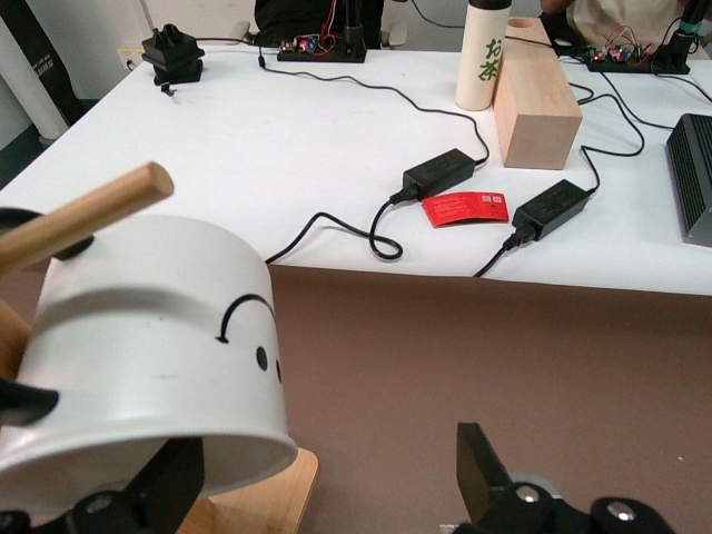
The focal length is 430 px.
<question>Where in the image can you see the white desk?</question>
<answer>(279, 156)</answer>
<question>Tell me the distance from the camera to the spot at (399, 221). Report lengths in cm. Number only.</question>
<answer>60.2</answer>
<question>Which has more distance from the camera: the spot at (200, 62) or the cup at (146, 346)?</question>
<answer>spot at (200, 62)</answer>
